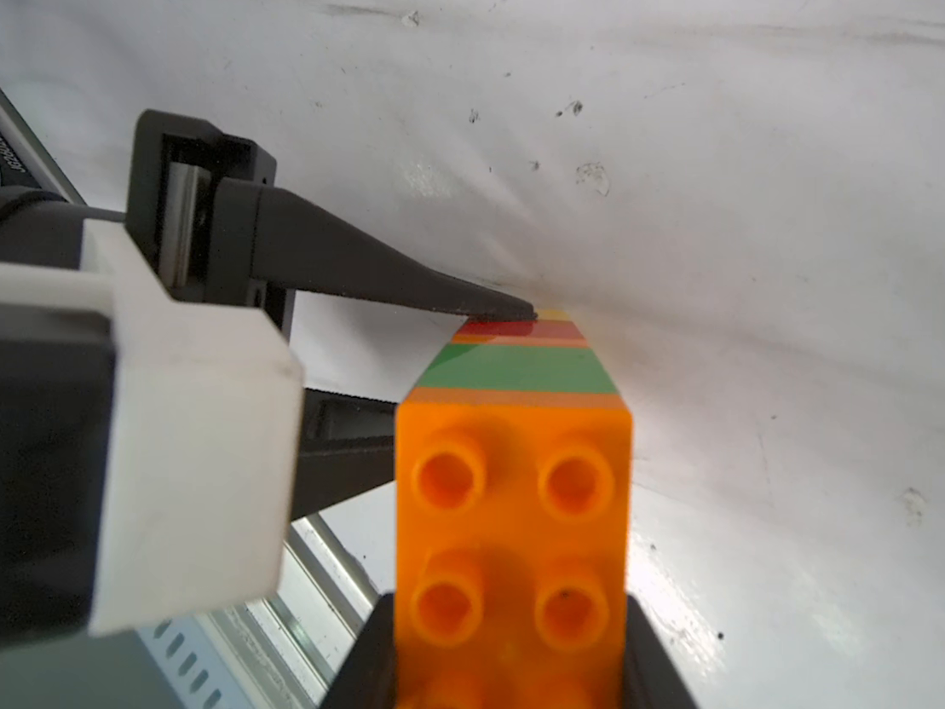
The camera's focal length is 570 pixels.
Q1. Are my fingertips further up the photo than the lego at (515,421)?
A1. Nope.

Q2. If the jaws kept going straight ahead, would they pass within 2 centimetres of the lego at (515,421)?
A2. Nope.

